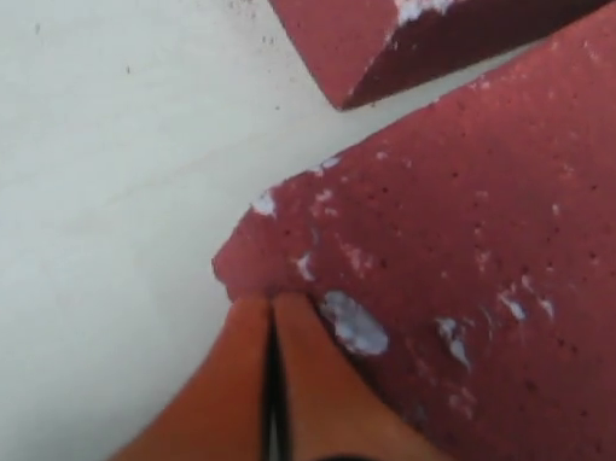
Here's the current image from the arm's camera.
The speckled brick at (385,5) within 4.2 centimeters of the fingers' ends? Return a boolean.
false
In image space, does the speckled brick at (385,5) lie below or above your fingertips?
above
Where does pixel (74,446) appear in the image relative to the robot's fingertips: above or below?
below
